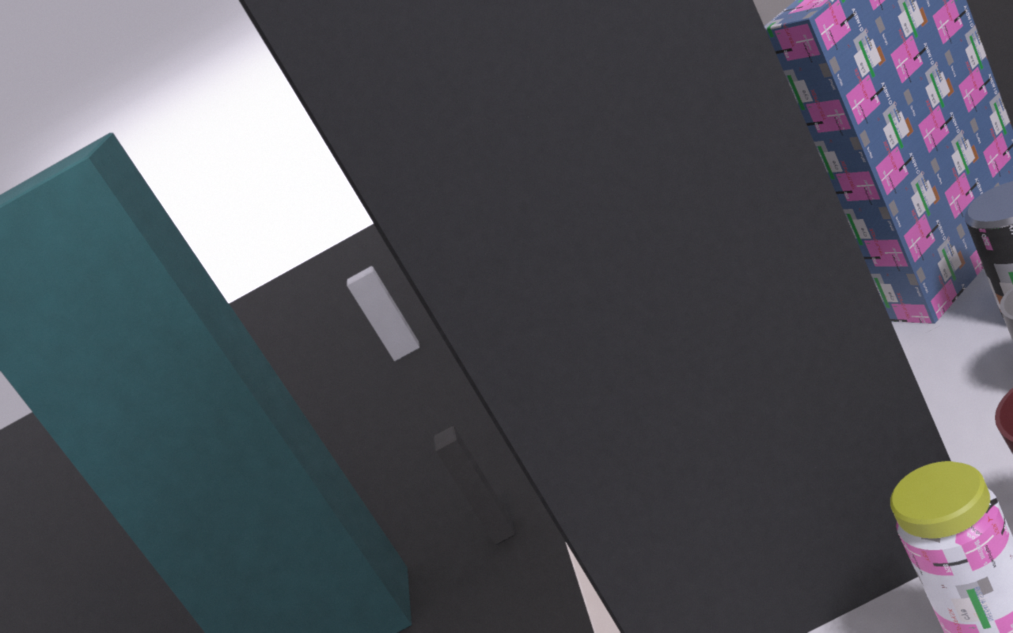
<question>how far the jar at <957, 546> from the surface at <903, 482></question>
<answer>~0.054m</answer>
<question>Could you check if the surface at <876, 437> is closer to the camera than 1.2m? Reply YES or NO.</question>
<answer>YES</answer>
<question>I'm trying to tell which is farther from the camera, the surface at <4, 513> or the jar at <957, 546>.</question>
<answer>The surface at <4, 513></answer>
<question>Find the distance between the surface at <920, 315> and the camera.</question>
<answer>~1.095m</answer>
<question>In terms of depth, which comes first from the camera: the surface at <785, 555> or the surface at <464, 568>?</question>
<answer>The surface at <785, 555></answer>
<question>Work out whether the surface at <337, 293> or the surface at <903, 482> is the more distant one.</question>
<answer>The surface at <337, 293></answer>
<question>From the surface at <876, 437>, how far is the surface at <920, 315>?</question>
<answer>~0.350m</answer>
